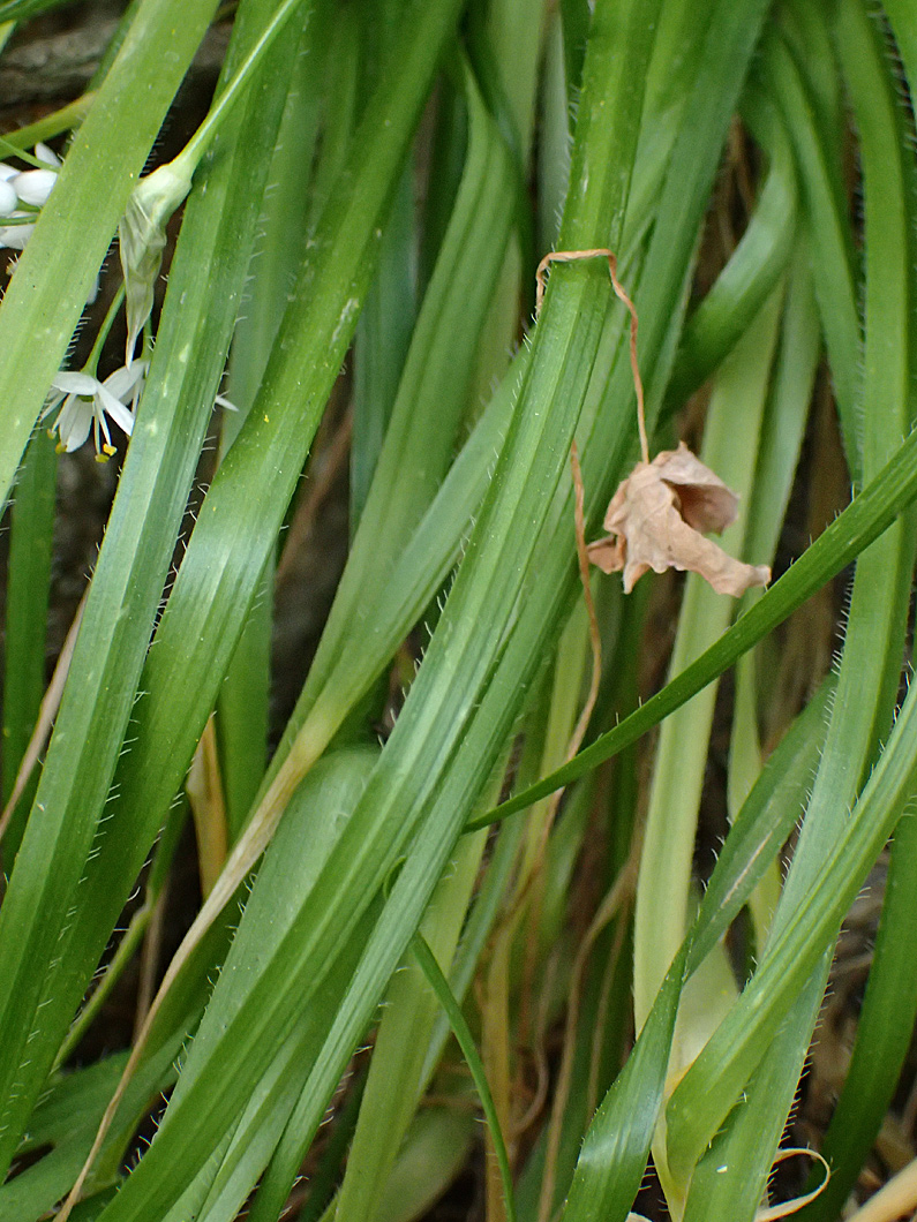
What would the flower bud at column 147, row 241 measure tip to tip, in inches? A rough figure will do.
Answer: 1 inch
Tell me the distance from the camera to the dry plant debris at column 663, row 493.
Options: 5 inches | 15 inches | 8 inches
Answer: 8 inches
please estimate depth for the white flower at column 95, row 406
Options: 8 inches | 6 inches | 12 inches | 4 inches
Answer: 8 inches
In three-dimensional space, how far apart are the dry plant debris at column 663, row 493 and the white flower at column 95, row 406?
Options: 3 inches | 7 inches | 13 inches | 2 inches
Answer: 3 inches
Before I pick it up, is the white flower at column 95, row 406 wider than 2 inches?
Options: No | Yes
Answer: No
